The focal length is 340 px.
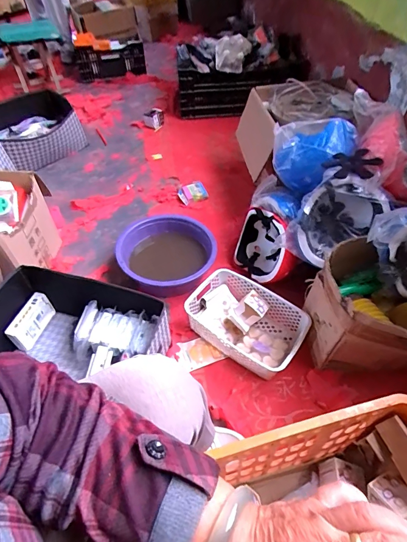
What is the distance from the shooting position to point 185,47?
66.10 inches

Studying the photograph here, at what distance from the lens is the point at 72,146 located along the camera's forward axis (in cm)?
173.8

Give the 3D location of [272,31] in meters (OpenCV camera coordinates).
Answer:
(0.325, -1.129, 1.624)

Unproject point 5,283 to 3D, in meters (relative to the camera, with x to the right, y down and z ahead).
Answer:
(-0.522, 0.033, 0.907)

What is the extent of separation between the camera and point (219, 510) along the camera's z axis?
0.824ft

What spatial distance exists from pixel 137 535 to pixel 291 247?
743 millimetres

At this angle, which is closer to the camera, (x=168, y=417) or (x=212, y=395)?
(x=168, y=417)

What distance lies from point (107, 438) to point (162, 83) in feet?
7.31

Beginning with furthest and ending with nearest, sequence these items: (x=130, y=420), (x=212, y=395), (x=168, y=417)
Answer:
(x=212, y=395)
(x=168, y=417)
(x=130, y=420)

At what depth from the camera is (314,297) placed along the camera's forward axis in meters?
0.85

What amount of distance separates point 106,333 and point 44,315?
22.8 cm

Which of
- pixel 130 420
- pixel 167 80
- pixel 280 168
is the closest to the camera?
pixel 130 420

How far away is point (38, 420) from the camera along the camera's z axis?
0.28 m

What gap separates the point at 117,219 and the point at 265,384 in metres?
0.82

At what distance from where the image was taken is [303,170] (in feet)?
3.01

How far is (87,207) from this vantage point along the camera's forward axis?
1.35m

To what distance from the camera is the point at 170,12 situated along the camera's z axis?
2.36 meters

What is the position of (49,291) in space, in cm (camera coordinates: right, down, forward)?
(-43.2, 5.9, 96.4)

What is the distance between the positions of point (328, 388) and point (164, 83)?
1974 mm

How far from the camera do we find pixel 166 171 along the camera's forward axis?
59.23 inches

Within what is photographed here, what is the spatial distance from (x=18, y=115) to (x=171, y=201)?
95.5cm

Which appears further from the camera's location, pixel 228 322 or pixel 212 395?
pixel 228 322

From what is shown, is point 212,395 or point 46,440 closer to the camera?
point 46,440
